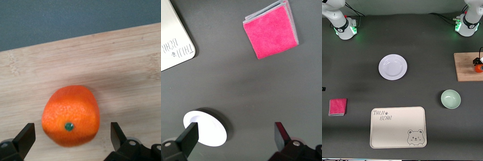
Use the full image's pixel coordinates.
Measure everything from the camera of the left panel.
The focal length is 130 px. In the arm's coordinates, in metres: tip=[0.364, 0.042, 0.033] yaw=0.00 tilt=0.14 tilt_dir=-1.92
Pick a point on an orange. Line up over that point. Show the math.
Orange: pixel (71, 115)
Going straight down, the gripper lands at: (73, 131)
Error right in the picture ≈ 0.002 m
Error up in the picture ≈ 0.036 m
Picture right, in the arm's axes = (cos(yaw), sin(yaw)) = (cos(0.00), sin(0.00)) = (1.000, 0.000)
Picture up, in the arm's axes = (-sin(yaw), cos(yaw)) = (0.000, 1.000)
Move = error right · picture right + error up · picture up = 0.002 · (1.000, 0.000) + 0.036 · (0.000, 1.000) = (0.002, 0.036) m
New position = tip + move = (0.364, 0.042) + (0.002, 0.036) = (0.366, 0.078) m
Length of the move = √(0.002² + 0.036²) = 0.036 m
Lined up before moving (within 0.02 m)? 0.036 ≥ 0.02, so no
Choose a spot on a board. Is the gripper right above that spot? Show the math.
Board: pixel (124, 73)
Going straight down, the gripper lands at: (73, 131)
Error right in the picture ≈ 0.067 m
Error up in the picture ≈ 0.068 m
Picture right, in the arm's axes = (cos(yaw), sin(yaw)) = (cos(0.00), sin(0.00)) = (1.000, 0.000)
Picture up, in the arm's axes = (-sin(yaw), cos(yaw)) = (0.000, 1.000)
Move = error right · picture right + error up · picture up = 0.067 · (1.000, 0.000) + 0.068 · (0.000, 1.000) = (0.067, 0.068) m
New position = tip + move = (0.364, 0.042) + (0.067, 0.068) = (0.431, 0.110) m
Length of the move = √(0.067² + 0.068²) = 0.095 m
Lined up (within 0.02 m)? 0.095 ≥ 0.02, so no
